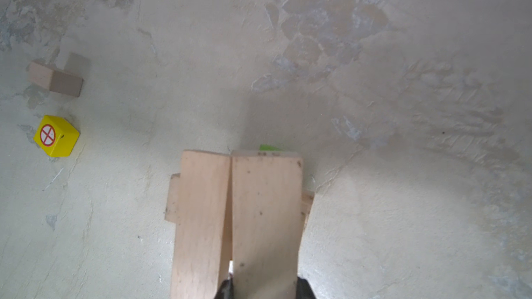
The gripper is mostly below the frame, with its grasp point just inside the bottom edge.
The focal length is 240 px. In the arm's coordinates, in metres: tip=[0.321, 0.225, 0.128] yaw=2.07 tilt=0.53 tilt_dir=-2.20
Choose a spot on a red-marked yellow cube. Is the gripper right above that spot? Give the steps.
Red-marked yellow cube: at (56, 135)
Spot straight below the gripper: (261, 297)
Error right in the image ≈ -0.232 m
Error up in the image ≈ 0.078 m
Image right, in the arm's axes = (cos(yaw), sin(yaw)) = (cos(2.07), sin(2.07)) = (-0.479, 0.878)
Image up, in the arm's axes = (-sin(yaw), cos(yaw)) = (-0.878, -0.479)
Move = error right × image right + error up × image up = -0.232 × (-0.479, 0.878) + 0.078 × (-0.878, -0.479) = (0.043, -0.241) m
New position = tip + move = (0.321, 0.225) + (0.043, -0.241) = (0.364, -0.016) m
Distance to move = √(0.043² + (-0.241)²) = 0.245 m
Lined up (within 0.02 m)? 0.245 ≥ 0.02, so no
